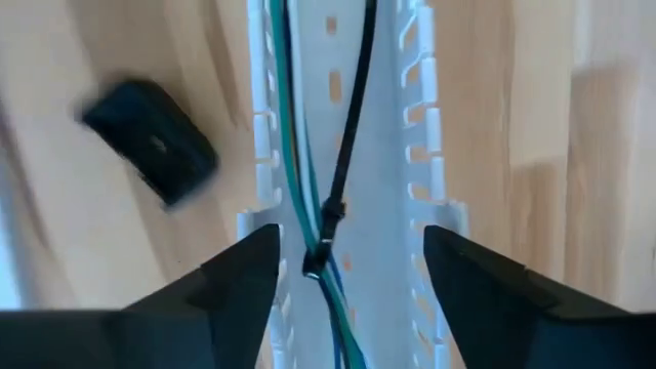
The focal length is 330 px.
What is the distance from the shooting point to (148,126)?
0.508 feet

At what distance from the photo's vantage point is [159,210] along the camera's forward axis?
18.6 centimetres

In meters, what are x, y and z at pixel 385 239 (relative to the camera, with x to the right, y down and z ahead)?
(0.036, 0.034, 0.204)

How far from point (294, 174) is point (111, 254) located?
0.383 ft

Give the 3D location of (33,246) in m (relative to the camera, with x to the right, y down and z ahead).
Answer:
(-0.164, 0.034, 0.183)

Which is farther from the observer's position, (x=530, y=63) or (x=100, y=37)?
(x=530, y=63)

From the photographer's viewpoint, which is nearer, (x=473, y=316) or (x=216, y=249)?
(x=473, y=316)

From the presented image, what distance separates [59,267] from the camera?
7.39 inches

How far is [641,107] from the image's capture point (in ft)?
0.66

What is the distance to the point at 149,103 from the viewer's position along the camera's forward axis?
0.15 m

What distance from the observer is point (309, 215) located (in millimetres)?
181

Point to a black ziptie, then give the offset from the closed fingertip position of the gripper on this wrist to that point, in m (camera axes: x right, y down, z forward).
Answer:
(349, 122), offset (0.001, -0.052, 0.071)

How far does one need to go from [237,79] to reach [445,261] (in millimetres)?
137

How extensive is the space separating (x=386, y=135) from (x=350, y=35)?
0.06 metres

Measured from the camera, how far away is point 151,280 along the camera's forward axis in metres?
0.20

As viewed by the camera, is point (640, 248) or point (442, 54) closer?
point (442, 54)

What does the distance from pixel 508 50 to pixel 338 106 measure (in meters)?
0.10

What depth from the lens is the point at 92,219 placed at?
18.3cm
